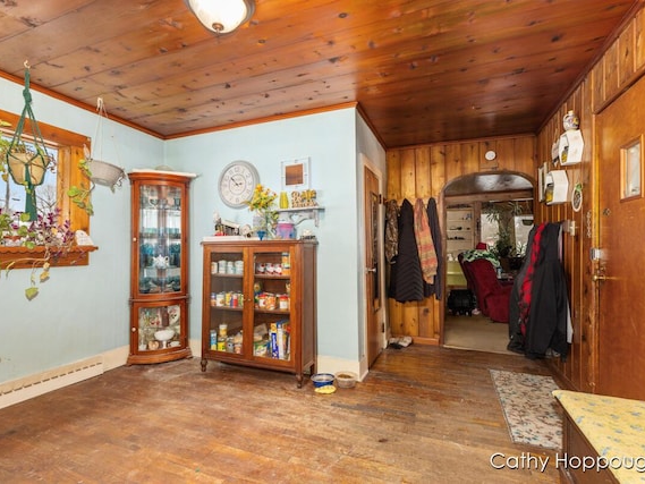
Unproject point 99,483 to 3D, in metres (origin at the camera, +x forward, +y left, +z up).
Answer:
(1.53, 1.07, -1.15)

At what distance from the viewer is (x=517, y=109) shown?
3041 millimetres

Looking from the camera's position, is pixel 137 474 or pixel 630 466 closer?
pixel 630 466

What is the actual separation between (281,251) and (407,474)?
1708 millimetres

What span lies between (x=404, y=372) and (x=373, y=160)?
6.96 feet

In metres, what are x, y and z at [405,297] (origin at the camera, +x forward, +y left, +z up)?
(3.70, -0.92, -0.62)

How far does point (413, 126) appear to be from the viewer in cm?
341

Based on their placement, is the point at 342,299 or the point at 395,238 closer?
the point at 342,299

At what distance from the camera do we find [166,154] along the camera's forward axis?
11.9 feet

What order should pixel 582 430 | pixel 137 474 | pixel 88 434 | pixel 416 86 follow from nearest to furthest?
pixel 582 430 < pixel 137 474 < pixel 88 434 < pixel 416 86

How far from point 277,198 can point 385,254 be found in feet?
4.85

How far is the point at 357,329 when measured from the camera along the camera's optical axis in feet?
9.23

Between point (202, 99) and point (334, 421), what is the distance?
2694 millimetres

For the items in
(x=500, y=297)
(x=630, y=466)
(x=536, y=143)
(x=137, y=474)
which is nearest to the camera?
(x=630, y=466)

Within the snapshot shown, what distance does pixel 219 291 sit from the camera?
301 centimetres

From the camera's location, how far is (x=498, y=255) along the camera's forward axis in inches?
262

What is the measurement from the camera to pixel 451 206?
24.8 ft

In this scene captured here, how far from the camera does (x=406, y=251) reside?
3724mm

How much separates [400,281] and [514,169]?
1.77m

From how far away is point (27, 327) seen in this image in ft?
7.78

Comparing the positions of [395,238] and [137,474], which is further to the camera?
[395,238]

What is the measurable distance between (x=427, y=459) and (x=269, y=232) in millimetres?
2018

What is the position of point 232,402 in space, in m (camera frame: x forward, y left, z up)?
(2.35, 0.65, -1.17)
